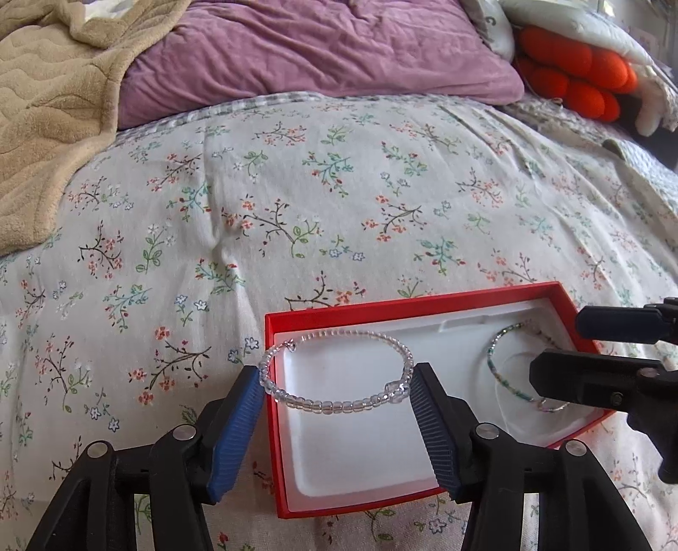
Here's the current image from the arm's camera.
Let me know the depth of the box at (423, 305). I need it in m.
0.157
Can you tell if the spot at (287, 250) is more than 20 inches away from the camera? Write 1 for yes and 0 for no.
0
